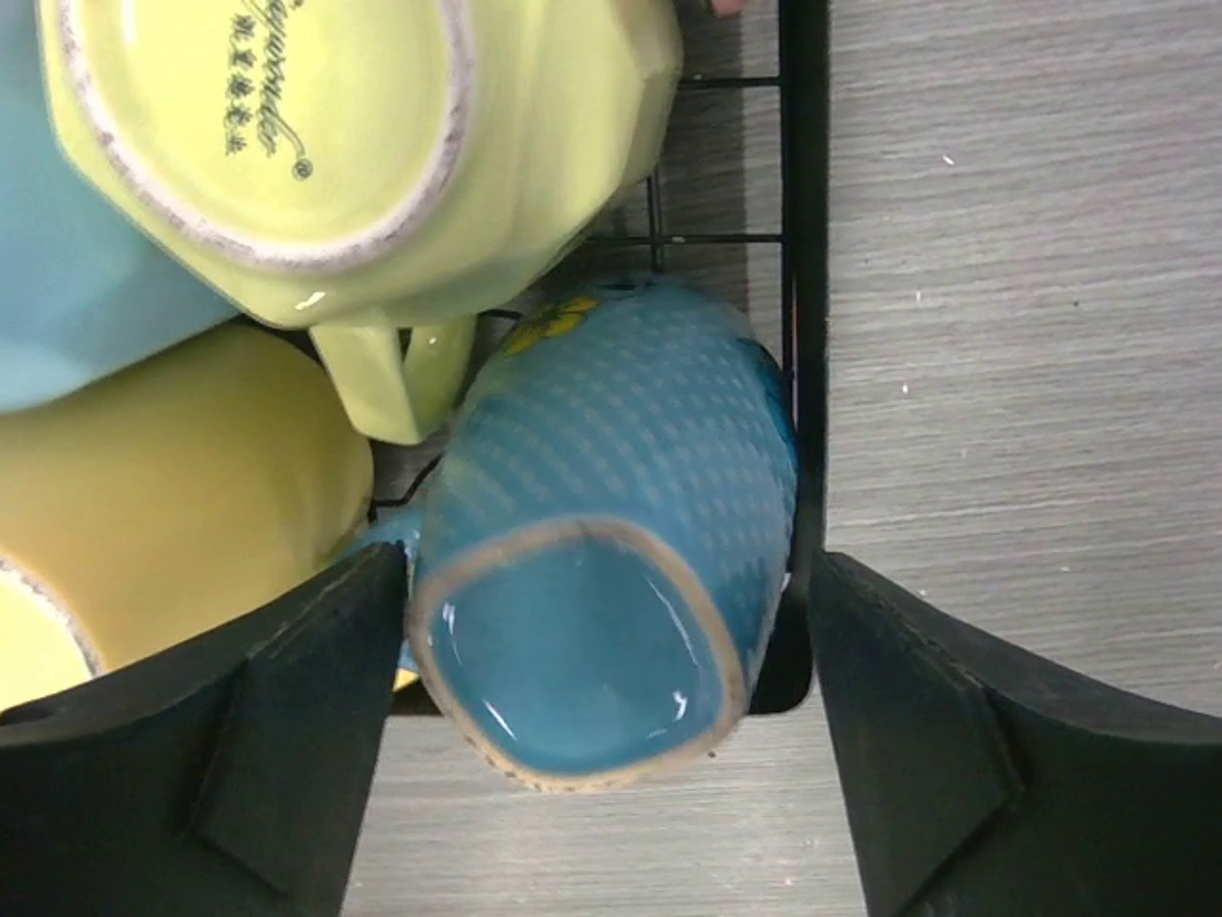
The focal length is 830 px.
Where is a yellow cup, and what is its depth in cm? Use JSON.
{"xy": [367, 153], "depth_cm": 9.3}
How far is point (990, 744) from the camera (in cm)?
7.6
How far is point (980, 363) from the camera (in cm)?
23.6
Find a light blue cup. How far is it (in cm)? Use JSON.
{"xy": [592, 533], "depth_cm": 12.6}
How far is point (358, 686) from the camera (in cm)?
12.1
